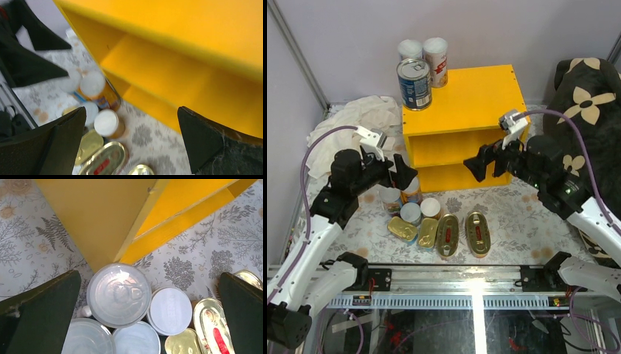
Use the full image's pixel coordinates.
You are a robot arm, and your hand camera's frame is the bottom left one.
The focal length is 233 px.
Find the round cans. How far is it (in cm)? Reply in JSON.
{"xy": [119, 295], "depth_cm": 23.8}
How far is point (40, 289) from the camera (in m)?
0.108
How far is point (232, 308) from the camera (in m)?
0.125
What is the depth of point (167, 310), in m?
0.315
